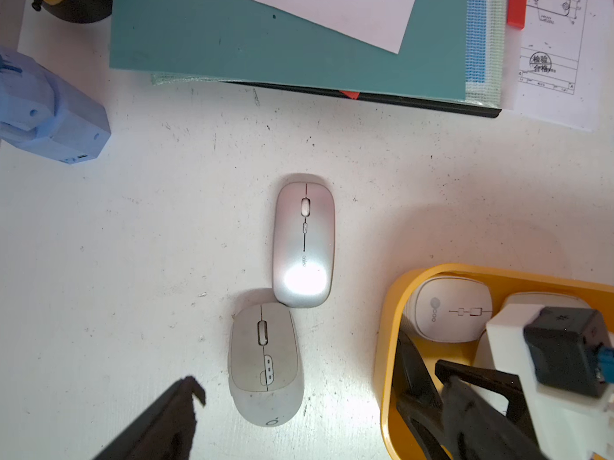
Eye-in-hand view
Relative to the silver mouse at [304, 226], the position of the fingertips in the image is lower.
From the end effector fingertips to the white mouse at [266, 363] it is 168 mm.
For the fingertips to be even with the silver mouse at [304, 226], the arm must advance 177 mm.
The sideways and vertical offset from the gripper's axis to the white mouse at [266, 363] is 44 mm left and 117 mm down.
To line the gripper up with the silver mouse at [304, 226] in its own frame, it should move 13 mm left and 28 mm down.
